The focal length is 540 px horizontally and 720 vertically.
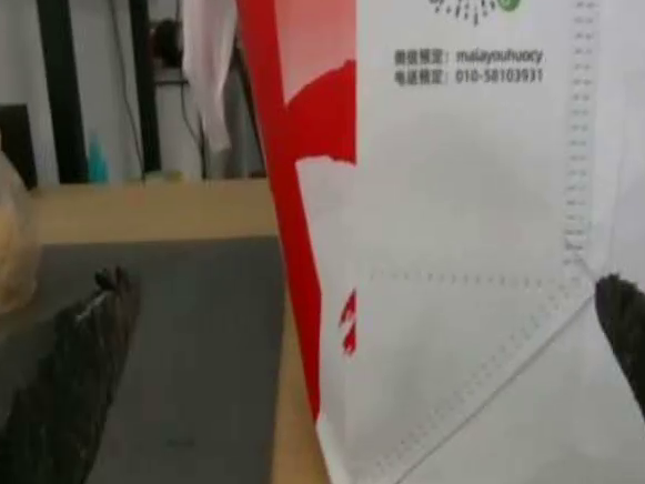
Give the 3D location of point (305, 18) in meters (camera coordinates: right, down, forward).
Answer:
(-0.007, -0.070, 0.233)

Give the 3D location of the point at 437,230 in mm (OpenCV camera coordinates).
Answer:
(48, -3, 228)

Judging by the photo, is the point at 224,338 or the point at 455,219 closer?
the point at 455,219

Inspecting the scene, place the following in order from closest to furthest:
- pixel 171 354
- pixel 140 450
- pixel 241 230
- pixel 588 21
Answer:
pixel 588 21
pixel 140 450
pixel 171 354
pixel 241 230

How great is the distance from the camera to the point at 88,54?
1.160 m

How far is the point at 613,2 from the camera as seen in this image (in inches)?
8.07

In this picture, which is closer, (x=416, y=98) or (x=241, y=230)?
(x=416, y=98)

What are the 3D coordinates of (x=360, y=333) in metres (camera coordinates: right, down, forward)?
(0.017, 0.031, 0.243)

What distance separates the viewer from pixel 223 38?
1.017 feet

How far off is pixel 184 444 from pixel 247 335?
121 millimetres

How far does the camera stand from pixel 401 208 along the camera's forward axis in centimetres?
22.9

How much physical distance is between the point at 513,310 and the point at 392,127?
7.8 centimetres

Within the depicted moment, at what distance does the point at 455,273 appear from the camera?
23.0cm

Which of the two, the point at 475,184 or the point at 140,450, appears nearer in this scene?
the point at 475,184

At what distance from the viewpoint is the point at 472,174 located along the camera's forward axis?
0.728 ft

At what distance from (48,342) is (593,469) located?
233 mm

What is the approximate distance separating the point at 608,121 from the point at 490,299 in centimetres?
6.9

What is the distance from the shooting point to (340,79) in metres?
0.227

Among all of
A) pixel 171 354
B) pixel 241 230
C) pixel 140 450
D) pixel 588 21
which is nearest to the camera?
pixel 588 21

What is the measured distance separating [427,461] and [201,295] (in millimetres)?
304

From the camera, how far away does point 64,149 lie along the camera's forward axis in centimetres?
100.0

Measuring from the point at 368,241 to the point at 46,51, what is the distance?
2.996 feet

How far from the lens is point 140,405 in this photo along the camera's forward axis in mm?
361
